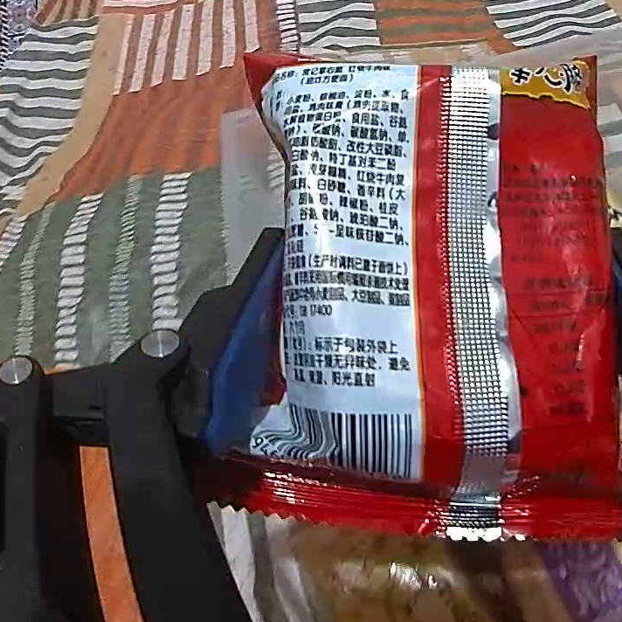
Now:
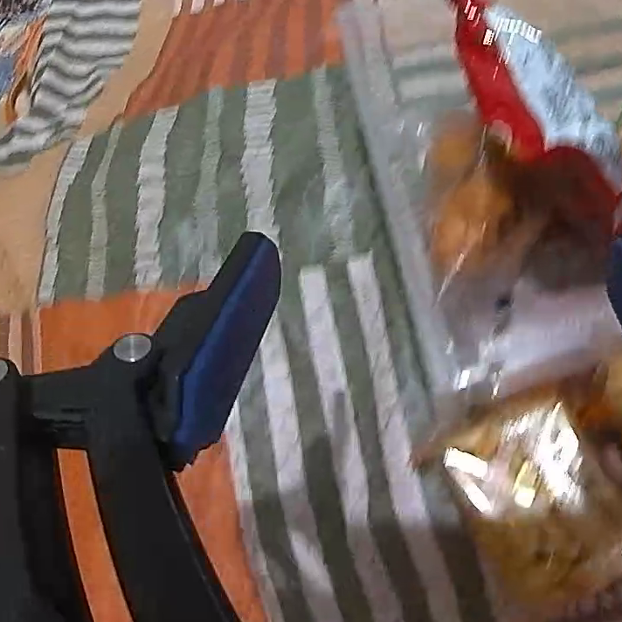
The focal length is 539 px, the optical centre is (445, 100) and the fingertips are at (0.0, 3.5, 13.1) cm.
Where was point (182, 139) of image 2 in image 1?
[102, 226]
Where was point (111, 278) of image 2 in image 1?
[35, 353]
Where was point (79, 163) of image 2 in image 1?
[14, 239]
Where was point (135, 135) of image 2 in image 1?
[64, 218]
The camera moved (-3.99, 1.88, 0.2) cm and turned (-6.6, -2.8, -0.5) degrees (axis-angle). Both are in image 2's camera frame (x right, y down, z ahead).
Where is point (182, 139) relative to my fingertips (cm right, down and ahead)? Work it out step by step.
Same point in image 1: (102, 226)
Lens distortion: too large to triangulate
Depth ~ 27.2 cm
Right of the camera ~ -14.6 cm
Down from the camera ~ 2.1 cm
From the fingertips = (right, down, depth) - fingertips = (-14.6, 2.1, 27.2) - (0.0, 3.5, 13.1) = (-14.6, -1.4, 14.1) cm
Between the fingers? no
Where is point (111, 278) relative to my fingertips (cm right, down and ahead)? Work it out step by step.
Same point in image 1: (35, 353)
Lens distortion: too large to triangulate
Depth ~ 22.0 cm
Right of the camera ~ -16.7 cm
Down from the camera ~ 8.8 cm
From the fingertips = (right, down, depth) - fingertips = (-16.7, 8.8, 22.0) - (0.0, 3.5, 13.1) = (-16.7, 5.3, 8.9) cm
Between the fingers? no
